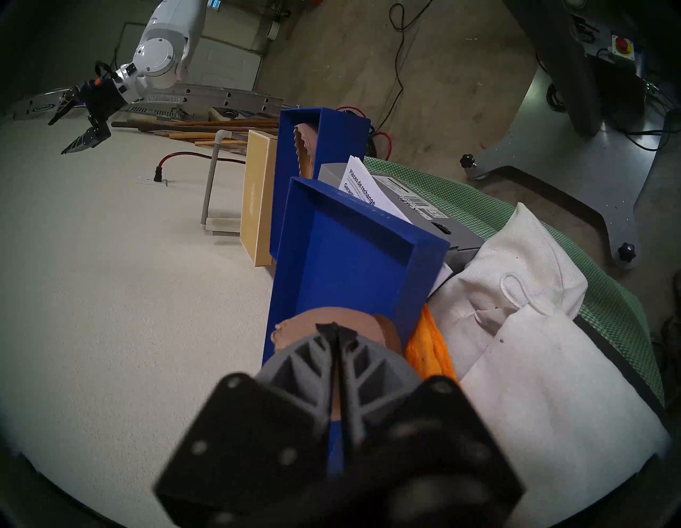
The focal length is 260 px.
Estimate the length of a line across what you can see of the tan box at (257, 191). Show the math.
True size ~ 28.8 cm
Edges: (255, 265), (260, 132)
Size in pixels = sqrt((260 - 255)**2 + (265 - 132)**2) = 133 px
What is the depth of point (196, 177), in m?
1.093
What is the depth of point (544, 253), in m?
0.190
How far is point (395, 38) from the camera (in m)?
1.473
